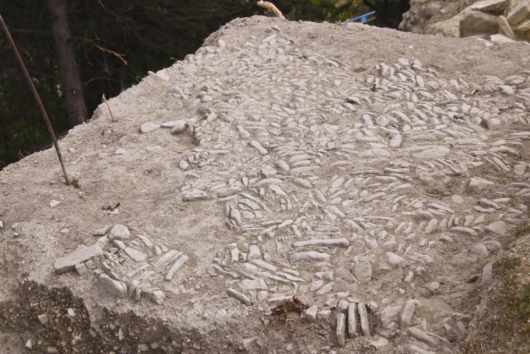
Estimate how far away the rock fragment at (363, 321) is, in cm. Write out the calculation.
Opposite edges: (360, 302), (367, 336)
Real size ~ 21.0 cm
Size in the image = sqrt((367 - 360)**2 + (336 - 302)**2) = 35 px
Focal length ~ 490 px
Distance = focal length * real size / size in the image = 490 * 21.0 / 35 = 294.0 cm
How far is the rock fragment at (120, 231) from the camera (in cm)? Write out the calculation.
Opposite edges: (109, 234), (130, 234)
Real size ~ 17.0 cm
Size in the image = 130 - 109 = 21 px
Distance = focal length * real size / size in the image = 490 * 17.0 / 21 = 396.7 cm
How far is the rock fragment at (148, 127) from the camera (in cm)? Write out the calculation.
Opposite edges: (139, 130), (160, 125)
Real size ~ 23.6 cm
Size in the image = sqrt((160 - 139)**2 + (130 - 125)**2) = 22 px
Distance = focal length * real size / size in the image = 490 * 23.6 / 22 = 525.6 cm
